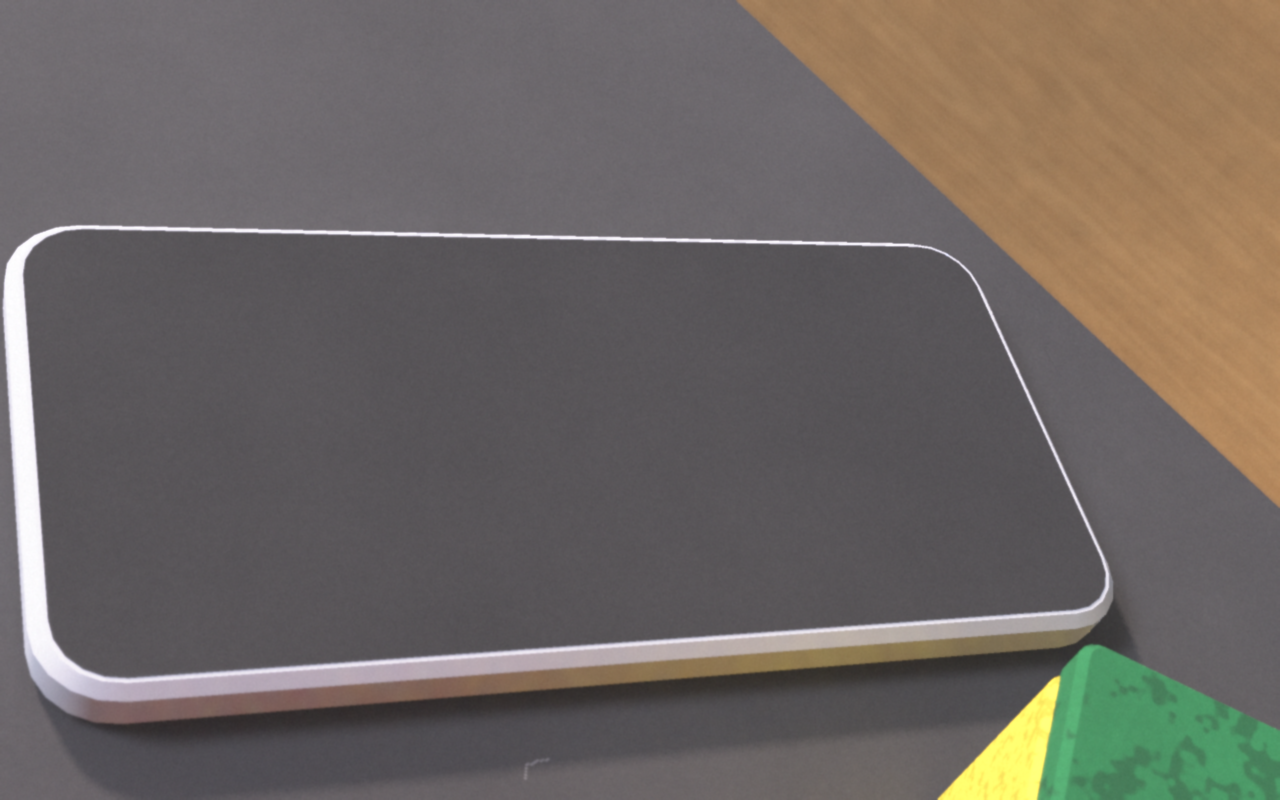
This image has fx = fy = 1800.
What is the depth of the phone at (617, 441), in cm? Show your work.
Physical span ≈ 14.1 cm
Edges: (14, 480), (1038, 415)
Span in the image = √((1038 − 14)² + (480 − 415)²) = 1026 px
Distance = focal length × physical span / span in the image = 1800 × 14.1 / 1026 = 24.7 cm
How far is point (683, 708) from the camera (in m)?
0.222
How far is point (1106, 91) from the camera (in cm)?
171.0
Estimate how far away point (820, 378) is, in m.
0.252
